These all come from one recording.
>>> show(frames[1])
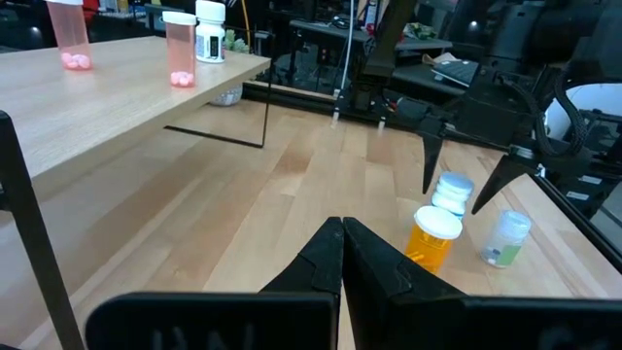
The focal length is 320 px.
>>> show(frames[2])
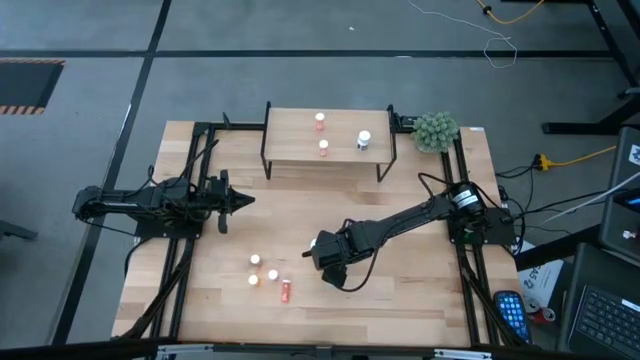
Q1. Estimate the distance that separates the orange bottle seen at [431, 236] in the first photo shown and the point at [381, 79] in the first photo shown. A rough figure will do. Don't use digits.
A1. Forty-five centimetres.

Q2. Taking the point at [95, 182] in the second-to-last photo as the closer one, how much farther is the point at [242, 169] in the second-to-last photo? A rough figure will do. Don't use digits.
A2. Nine centimetres.

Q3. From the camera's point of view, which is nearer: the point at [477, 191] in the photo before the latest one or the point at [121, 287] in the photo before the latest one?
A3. The point at [121, 287] in the photo before the latest one.

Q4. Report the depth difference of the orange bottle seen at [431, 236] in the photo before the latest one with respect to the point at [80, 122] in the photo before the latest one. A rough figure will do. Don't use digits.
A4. Eleven centimetres.

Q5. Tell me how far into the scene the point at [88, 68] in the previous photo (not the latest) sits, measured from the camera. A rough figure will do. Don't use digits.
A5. Thirty centimetres.

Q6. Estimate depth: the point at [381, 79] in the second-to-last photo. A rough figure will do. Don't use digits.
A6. Sixty-seven centimetres.

